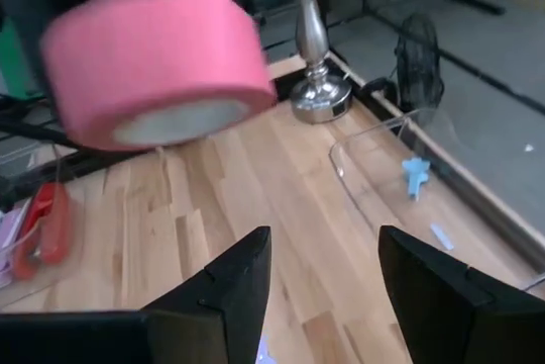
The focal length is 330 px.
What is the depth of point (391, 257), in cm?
9.5
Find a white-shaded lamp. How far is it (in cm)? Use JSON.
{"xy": [318, 87], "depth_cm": 65.0}
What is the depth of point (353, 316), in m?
0.381
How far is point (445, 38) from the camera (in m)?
2.552
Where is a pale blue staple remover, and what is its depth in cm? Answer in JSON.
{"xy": [414, 172], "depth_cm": 45.9}
